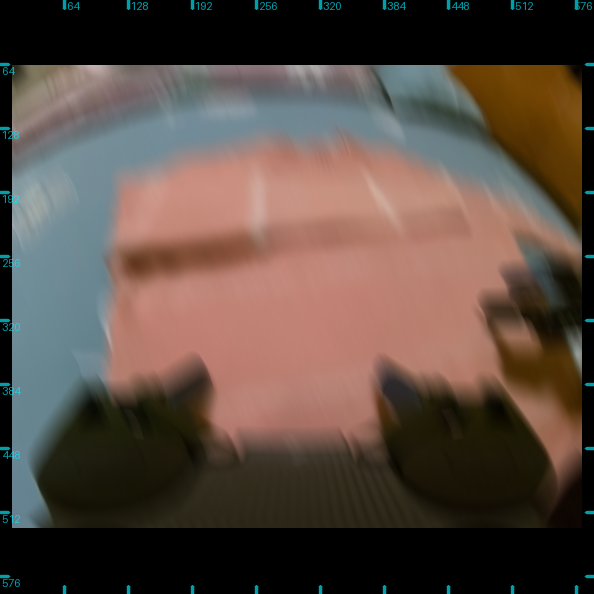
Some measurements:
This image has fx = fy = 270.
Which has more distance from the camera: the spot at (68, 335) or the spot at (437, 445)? Farther: the spot at (68, 335)
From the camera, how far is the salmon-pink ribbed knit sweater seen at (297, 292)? About 7.4 inches.
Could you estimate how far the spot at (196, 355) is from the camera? Depth: 6.1 inches.
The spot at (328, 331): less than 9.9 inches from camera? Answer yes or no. Yes
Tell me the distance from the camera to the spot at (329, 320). Roughly 7.0 inches from the viewpoint.
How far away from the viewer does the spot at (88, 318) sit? The camera is 6.4 inches from the spot at (88, 318).
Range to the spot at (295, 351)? I'd estimate 6.5 inches.
